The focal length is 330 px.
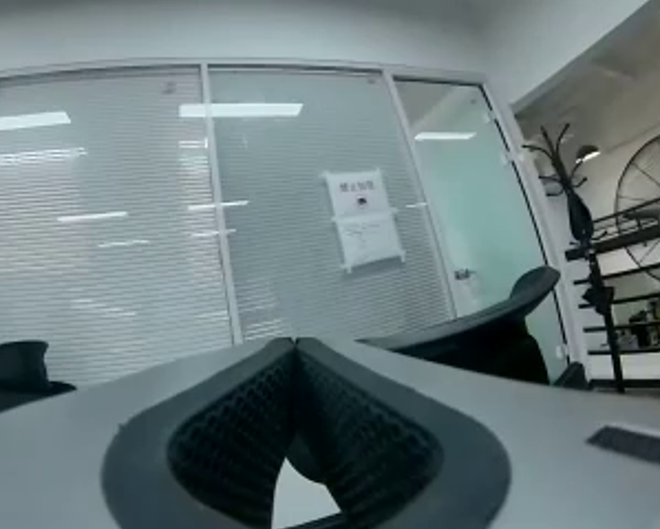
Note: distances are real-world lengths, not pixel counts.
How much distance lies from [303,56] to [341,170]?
0.702m

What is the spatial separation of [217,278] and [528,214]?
6.533ft

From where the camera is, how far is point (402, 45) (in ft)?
6.047

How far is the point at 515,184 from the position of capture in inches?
82.12

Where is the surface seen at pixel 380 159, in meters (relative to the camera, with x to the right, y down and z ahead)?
(0.278, -0.547, 1.694)

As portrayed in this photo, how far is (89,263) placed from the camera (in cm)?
112.7

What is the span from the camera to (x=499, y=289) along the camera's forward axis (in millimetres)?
1902

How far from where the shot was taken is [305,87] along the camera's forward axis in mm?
1566

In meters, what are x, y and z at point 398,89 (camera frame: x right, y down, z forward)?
(0.437, -1.040, 1.800)

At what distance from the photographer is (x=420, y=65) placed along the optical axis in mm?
1870

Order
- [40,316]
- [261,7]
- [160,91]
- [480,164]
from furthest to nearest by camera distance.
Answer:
[480,164], [261,7], [160,91], [40,316]

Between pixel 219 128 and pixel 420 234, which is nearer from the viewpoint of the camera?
pixel 219 128

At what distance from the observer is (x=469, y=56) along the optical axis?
2071 mm

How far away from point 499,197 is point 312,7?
170.8 centimetres

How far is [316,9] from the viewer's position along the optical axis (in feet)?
5.381

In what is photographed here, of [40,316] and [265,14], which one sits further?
[265,14]

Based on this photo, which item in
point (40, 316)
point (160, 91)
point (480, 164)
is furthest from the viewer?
point (480, 164)

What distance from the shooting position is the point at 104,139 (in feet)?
3.833

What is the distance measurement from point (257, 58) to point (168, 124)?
0.588 meters

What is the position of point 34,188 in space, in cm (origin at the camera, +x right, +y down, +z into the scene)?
(-121.2, -24.6, 103.9)

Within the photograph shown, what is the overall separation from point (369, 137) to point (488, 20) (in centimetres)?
162.2

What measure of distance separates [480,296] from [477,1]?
2.281 metres
